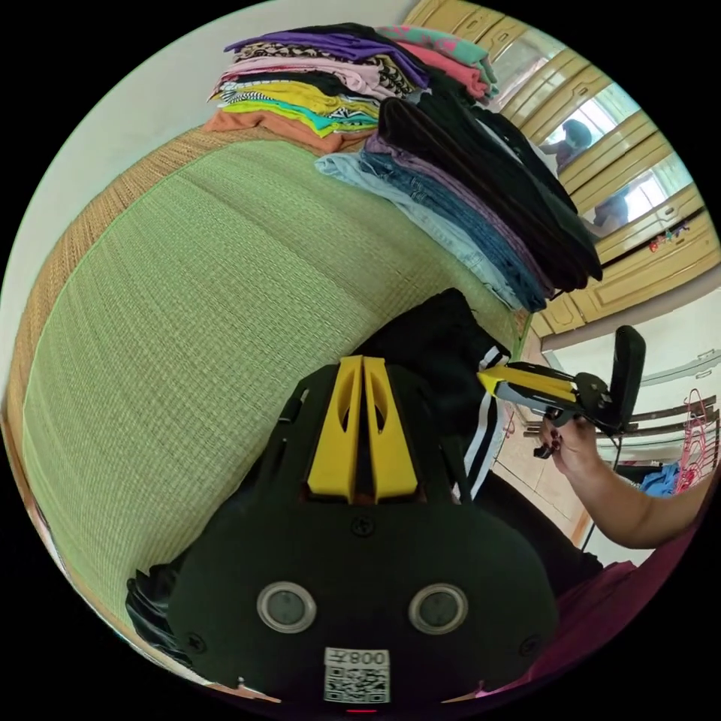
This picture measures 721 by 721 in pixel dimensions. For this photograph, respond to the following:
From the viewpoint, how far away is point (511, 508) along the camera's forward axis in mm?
257

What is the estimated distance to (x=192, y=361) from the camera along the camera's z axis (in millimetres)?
220

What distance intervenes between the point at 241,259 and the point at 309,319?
0.15 meters

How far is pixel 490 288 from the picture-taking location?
38.1 centimetres

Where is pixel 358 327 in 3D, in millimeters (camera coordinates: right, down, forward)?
(-6, -55, 291)

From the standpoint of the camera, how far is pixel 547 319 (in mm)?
1272

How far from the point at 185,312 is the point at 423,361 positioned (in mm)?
339

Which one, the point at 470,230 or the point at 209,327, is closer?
the point at 209,327

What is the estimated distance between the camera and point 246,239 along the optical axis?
26.7cm

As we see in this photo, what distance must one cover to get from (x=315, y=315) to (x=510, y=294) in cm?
39.0

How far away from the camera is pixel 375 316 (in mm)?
303

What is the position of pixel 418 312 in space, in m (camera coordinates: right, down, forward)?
(0.082, -0.079, 0.295)

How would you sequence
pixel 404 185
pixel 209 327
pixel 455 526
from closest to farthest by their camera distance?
pixel 455 526, pixel 209 327, pixel 404 185

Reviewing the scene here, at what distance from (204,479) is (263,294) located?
0.25 meters

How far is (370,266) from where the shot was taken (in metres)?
0.32

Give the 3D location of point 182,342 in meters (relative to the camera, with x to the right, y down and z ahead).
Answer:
(-0.239, -0.032, 0.220)

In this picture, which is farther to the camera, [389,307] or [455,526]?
[389,307]

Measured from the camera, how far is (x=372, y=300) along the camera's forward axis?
0.31m

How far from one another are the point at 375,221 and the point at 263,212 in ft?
0.66

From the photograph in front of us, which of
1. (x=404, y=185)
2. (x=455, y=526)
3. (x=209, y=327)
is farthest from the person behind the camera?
(x=404, y=185)

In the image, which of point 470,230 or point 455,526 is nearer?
point 455,526

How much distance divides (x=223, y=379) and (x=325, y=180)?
42.1 centimetres

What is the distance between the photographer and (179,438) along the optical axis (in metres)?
0.20
